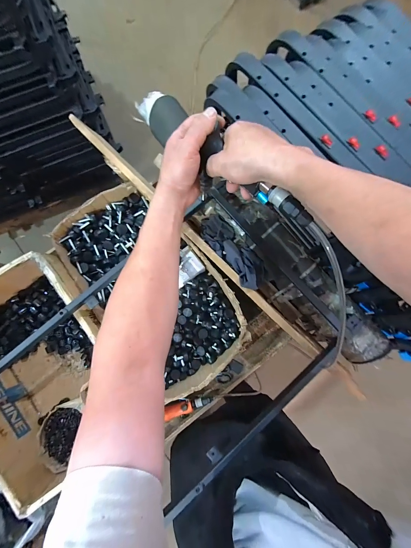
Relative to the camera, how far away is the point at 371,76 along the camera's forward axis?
0.447 meters

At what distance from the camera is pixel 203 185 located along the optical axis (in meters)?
0.466

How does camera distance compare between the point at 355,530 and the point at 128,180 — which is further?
the point at 128,180

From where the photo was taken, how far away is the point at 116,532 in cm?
16.7

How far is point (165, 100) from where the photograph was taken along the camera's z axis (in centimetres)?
65.0

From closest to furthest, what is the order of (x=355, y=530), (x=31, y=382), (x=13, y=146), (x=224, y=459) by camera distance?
(x=355, y=530)
(x=224, y=459)
(x=31, y=382)
(x=13, y=146)

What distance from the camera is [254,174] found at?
0.286m

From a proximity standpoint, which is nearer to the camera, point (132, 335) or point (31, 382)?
point (132, 335)

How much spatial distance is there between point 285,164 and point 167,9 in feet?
7.743

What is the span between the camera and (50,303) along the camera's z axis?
68.2 cm

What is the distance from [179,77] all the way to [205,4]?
61.5 centimetres

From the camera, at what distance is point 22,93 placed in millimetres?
789

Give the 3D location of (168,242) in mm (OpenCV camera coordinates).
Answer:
(-55, -47, 332)

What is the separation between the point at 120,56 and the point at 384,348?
2446 mm

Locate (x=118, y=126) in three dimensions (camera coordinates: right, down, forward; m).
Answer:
(-0.686, -1.165, 1.773)

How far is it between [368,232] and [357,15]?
1.983ft

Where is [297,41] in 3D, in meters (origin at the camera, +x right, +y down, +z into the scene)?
(0.190, -0.478, 0.462)

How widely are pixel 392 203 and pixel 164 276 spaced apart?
0.270 meters

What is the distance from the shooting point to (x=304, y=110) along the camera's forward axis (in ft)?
1.425

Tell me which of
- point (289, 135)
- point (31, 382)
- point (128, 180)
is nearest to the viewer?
point (289, 135)

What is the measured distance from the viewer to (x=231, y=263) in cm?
59.2

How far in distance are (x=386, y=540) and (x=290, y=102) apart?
63.8cm

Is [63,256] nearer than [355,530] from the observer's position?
No
